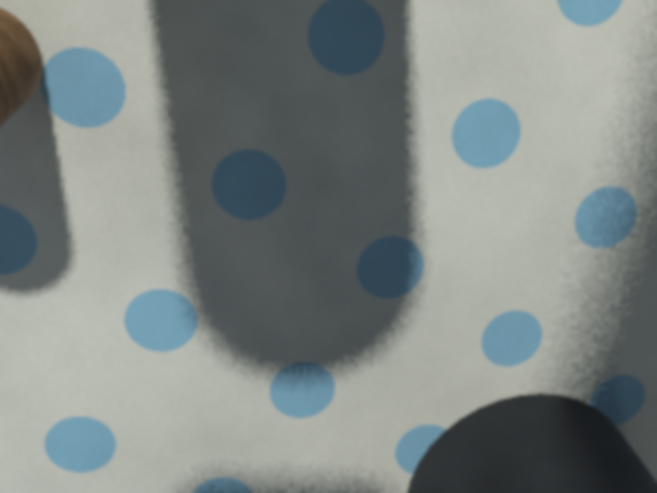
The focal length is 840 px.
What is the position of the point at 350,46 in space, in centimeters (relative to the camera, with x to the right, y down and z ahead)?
(0.5, -4.4, 18.7)

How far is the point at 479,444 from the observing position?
0.21 meters

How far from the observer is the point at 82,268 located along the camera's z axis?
200mm

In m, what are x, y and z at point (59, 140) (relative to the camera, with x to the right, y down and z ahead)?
(-0.058, -0.023, 0.189)

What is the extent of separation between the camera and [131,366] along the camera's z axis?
21.1 centimetres

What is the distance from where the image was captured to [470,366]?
222 mm

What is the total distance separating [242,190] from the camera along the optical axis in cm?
19.7

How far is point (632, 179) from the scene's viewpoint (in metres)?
0.21

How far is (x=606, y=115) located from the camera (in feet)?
0.65

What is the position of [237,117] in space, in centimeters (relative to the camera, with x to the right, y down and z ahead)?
(-2.0, -2.9, 19.1)

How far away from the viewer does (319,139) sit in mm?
194

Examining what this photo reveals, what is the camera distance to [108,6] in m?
0.18
